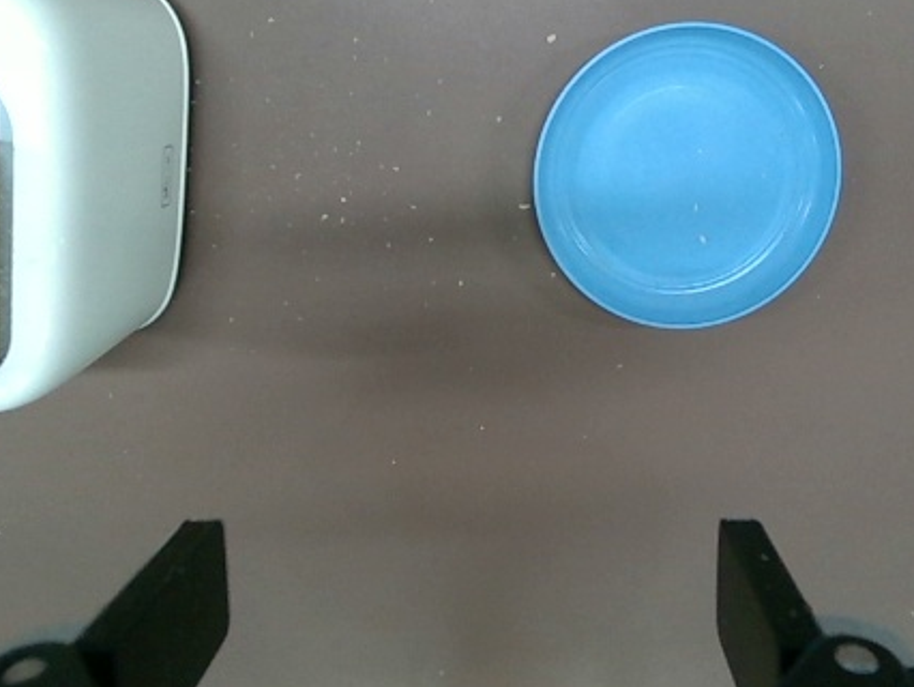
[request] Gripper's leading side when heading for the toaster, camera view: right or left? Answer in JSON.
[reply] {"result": "left"}
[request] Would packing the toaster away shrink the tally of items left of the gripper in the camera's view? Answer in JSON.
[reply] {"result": "yes"}
